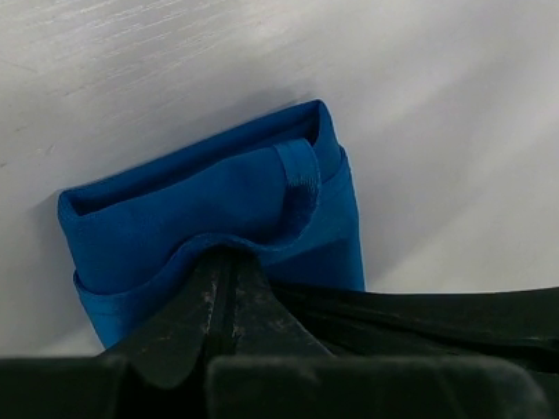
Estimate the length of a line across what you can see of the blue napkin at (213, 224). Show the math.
Actual span ≈ 7.8 cm
Endpoints: (73, 259), (353, 191)
Span in the image = √((353 - 73)² + (259 - 191)²) = 288 px
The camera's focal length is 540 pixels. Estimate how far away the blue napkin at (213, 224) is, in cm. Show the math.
Distance from the camera = focal length · actual span / span in the image = 540 · 7.8 / 288 = 14.6 cm
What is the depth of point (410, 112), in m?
0.178
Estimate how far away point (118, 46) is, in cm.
11.8
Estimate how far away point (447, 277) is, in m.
0.234
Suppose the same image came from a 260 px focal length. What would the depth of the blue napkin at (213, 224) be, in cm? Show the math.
Distance from the camera = focal length · actual span / span in the image = 260 · 7.8 / 288 = 7.0 cm
